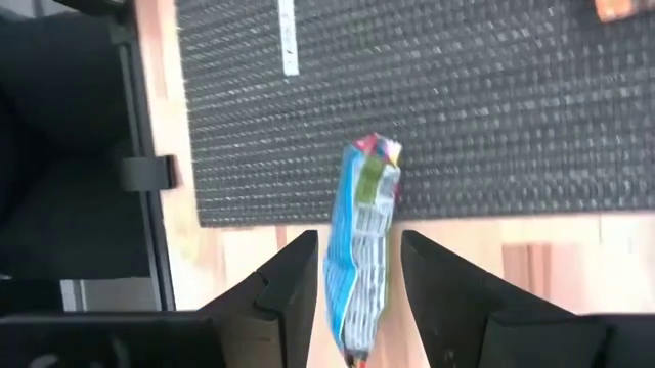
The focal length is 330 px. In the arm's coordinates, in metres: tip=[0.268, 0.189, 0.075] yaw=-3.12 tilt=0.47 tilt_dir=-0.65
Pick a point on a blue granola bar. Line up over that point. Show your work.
Blue granola bar: pixel (360, 245)
Where the gripper would land: (405, 208)
Error right in the image ~ -0.017 m
Error up in the image ~ -0.017 m
Image right, in the arm's axes = (cos(yaw), sin(yaw)) = (cos(-3.12), sin(-3.12)) = (-1.000, -0.022)
Image up, in the arm's axes = (-sin(yaw), cos(yaw)) = (0.022, -1.000)
Move = error right * image right + error up * image up = -0.017 * (-1.000, -0.022) + (-0.017) * (0.022, -1.000) = (0.017, 0.017) m
New position = tip + move = (0.268, 0.189) + (0.017, 0.017) = (0.285, 0.206) m
Distance to move = sqrt(0.017**2 + 0.017**2) = 0.024 m
Lined up already (within 0.02 m)? 0.024 >= 0.02, so no
